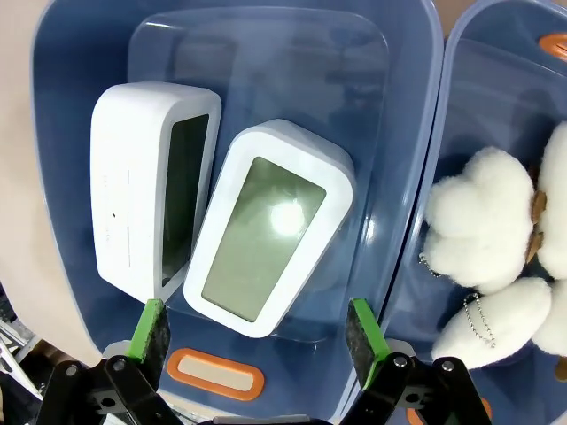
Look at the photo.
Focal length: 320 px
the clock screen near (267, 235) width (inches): 1.6
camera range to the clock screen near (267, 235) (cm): 17.8
